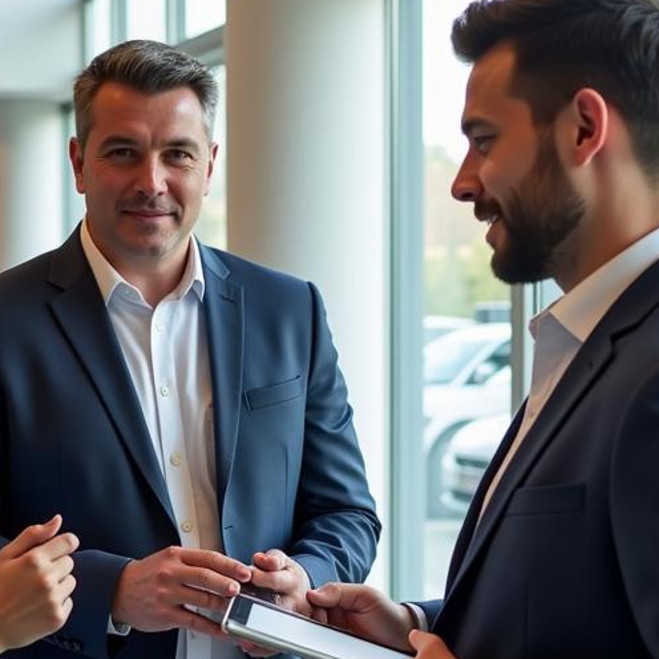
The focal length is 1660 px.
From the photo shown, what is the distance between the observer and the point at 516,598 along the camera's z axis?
4.76 feet

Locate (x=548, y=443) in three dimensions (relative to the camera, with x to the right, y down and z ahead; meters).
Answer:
(0.19, 0.10, 1.47)

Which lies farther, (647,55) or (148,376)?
(148,376)

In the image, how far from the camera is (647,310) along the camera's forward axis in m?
1.45

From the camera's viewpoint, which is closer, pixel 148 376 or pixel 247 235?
pixel 148 376

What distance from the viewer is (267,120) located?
6154 mm

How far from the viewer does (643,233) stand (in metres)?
1.52

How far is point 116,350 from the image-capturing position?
7.42 feet

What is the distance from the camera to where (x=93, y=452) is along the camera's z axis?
2.20 m

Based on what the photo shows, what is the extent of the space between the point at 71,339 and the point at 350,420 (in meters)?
0.46

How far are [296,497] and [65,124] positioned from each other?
1012 cm

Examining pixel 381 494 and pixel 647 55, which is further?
pixel 381 494

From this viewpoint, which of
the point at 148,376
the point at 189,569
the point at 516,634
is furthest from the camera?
the point at 148,376

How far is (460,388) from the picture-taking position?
6.26 m

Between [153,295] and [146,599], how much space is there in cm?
52

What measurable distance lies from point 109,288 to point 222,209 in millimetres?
7016

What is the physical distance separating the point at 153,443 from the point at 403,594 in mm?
4291

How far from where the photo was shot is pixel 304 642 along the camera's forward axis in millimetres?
1629

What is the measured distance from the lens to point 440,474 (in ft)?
20.9

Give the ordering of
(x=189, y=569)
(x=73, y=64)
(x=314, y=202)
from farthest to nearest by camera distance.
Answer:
(x=73, y=64), (x=314, y=202), (x=189, y=569)

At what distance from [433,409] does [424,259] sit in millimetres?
574

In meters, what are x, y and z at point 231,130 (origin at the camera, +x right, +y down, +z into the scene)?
(-0.37, -0.74, 6.32)

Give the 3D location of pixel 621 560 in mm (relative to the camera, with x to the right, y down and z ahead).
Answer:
(236, 186, 1344)
